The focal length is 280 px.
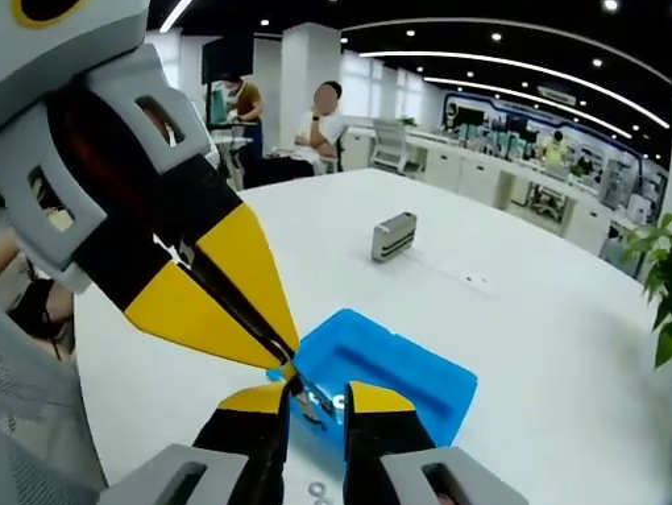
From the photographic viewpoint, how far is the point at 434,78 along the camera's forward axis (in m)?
5.005

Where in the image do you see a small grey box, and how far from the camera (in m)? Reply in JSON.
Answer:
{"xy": [393, 235], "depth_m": 0.491}

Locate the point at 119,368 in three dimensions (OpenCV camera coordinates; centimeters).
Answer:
(-25.5, 14.2, 23.7)

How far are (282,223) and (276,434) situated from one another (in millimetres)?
576

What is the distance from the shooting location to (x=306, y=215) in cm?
67.2

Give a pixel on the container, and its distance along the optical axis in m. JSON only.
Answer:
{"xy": [418, 375], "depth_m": 0.266}

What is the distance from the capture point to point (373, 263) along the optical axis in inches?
19.79

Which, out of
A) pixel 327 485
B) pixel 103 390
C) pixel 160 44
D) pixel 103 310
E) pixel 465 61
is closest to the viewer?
pixel 327 485

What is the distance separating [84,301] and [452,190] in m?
2.637

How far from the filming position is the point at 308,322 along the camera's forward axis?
1.172ft

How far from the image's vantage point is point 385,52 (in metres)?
4.040

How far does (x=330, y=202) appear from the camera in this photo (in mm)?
764

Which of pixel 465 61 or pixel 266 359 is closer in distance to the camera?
pixel 266 359

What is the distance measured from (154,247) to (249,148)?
2.478 meters

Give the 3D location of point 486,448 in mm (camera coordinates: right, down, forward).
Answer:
(157, 198, 199)

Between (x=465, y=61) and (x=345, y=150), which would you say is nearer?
(x=345, y=150)

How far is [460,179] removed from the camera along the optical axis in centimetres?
229.5

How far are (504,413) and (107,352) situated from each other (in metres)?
0.484

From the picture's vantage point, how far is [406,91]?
513.6 cm
